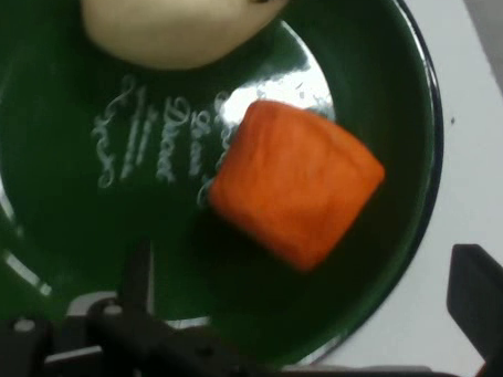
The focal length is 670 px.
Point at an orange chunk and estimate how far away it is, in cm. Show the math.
Position in the image: (294, 181)
Endpoints: (234, 139), (353, 221)
Size in the image = sqrt((353 - 234)**2 + (221 - 139)**2) = 145 px
Physical size ~ 5.5 cm
Depth = focal length * physical size / size in the image = 670 * 5.5 / 145 = 25.4 cm
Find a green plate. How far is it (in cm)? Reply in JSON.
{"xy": [44, 153], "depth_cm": 30.4}
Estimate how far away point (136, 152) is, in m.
0.31
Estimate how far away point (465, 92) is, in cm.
32.3
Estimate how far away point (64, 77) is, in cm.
31.6
